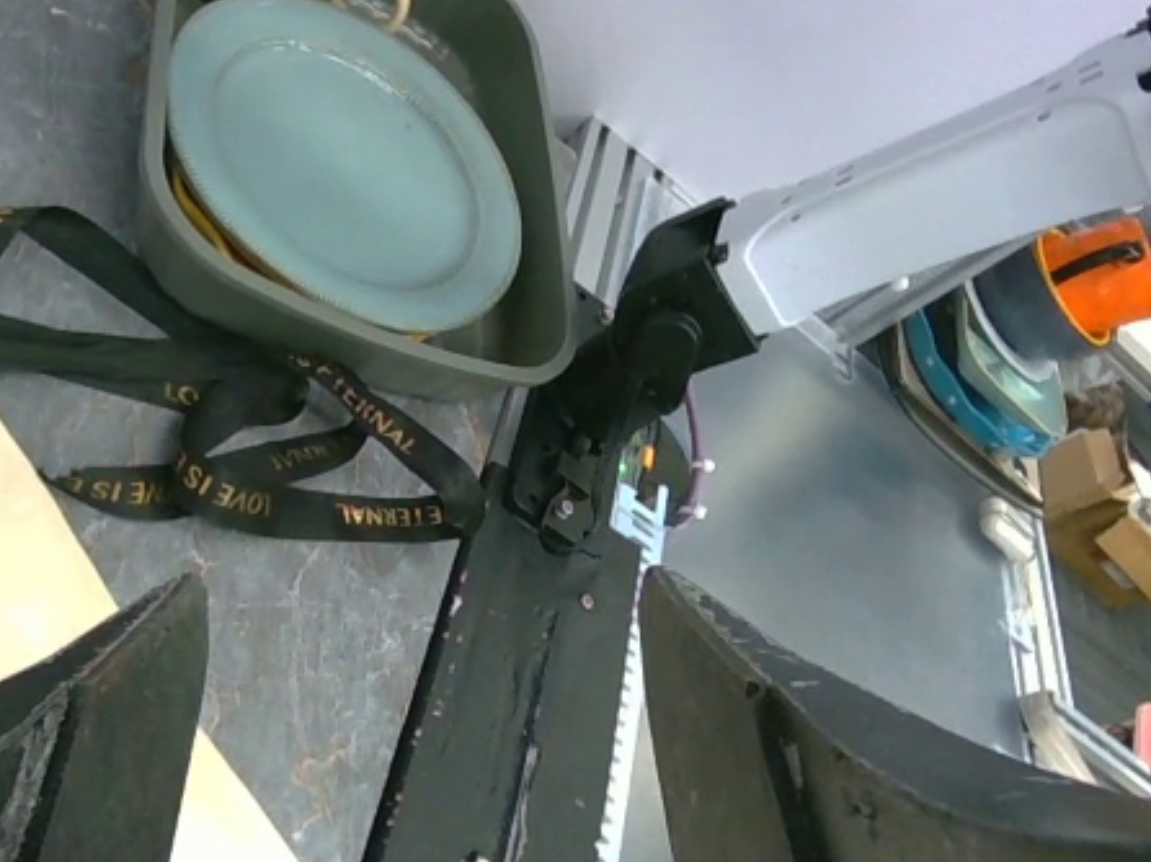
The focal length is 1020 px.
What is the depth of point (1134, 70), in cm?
39.6
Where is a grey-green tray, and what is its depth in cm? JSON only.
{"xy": [473, 32], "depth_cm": 71.3}
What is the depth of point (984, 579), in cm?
84.7
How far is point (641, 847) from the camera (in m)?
0.52
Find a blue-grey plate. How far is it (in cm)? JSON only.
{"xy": [323, 140], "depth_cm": 56.3}
